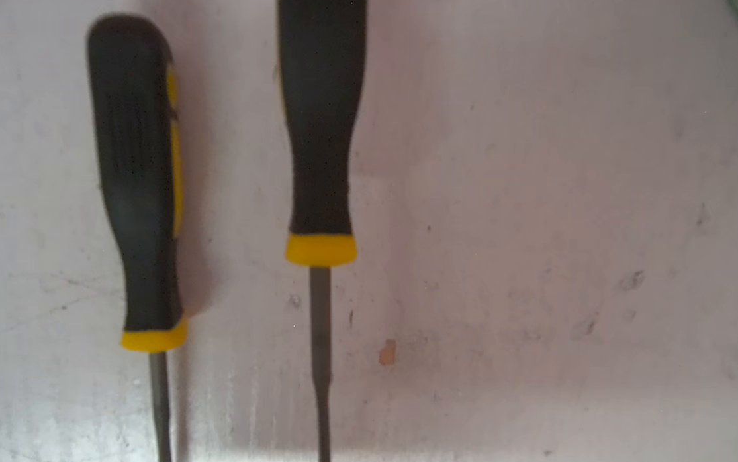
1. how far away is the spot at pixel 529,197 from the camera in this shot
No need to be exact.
11 cm
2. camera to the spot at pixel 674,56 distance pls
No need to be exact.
11 cm
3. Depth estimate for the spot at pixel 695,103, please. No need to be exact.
12 cm
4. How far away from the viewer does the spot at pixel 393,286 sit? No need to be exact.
11 cm
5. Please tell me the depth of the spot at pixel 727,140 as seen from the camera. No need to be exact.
12 cm
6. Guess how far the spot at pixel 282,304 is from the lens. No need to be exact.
11 cm
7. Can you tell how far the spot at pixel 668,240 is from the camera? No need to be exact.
12 cm
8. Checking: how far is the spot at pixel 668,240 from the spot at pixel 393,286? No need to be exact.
7 cm
